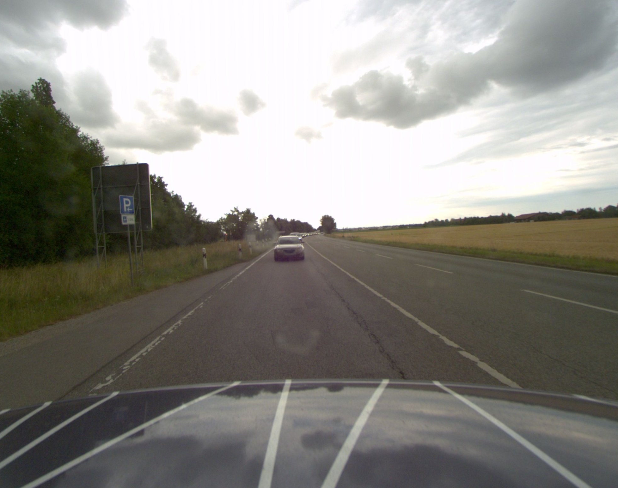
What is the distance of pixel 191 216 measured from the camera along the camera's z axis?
3697 centimetres

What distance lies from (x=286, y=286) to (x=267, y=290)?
0.67 metres

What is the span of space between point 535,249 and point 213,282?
19.2m

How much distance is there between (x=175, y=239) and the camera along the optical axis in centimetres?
3155

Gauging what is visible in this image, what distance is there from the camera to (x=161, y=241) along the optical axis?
28.6 m

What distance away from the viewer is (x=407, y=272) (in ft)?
38.1

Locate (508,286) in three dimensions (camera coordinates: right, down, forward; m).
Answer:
(5.62, 1.19, 8.64)

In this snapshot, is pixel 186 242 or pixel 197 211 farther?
pixel 197 211

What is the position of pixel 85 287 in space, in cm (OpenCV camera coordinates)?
(-680, 132, 830)

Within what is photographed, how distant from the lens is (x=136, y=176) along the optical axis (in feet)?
38.0

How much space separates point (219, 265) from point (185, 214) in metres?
21.0

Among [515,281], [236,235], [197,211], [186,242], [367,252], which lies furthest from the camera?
[236,235]

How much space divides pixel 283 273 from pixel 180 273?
4885mm

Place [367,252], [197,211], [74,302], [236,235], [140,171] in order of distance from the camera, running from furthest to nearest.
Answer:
[236,235] > [197,211] > [367,252] > [140,171] > [74,302]

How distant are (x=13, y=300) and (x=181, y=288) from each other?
4224mm

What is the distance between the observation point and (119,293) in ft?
27.8

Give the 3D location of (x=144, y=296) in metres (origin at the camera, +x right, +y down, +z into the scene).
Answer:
(-4.99, 1.57, 8.37)

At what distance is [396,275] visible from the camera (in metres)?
10.9

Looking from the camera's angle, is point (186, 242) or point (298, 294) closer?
point (298, 294)

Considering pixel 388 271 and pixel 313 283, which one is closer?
pixel 313 283

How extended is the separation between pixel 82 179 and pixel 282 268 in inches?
518

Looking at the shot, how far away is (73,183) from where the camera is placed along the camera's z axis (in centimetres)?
1531

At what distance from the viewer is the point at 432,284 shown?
912cm
